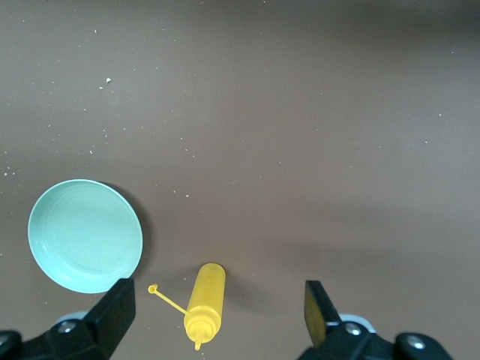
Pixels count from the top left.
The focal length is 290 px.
Does the mint green plate at (85, 240) lie left or right of the jaws?
left

With respect to the gripper, is the yellow squeeze bottle at (202, 320) located on the left or on the right?
left

Is the yellow squeeze bottle at (202, 320) still farther away than 30cm along the line the tool tip is pointing?
no

how much further forward from fingertips to the mint green plate at (85, 240)
(in cm) Roughly is fine.
~34cm

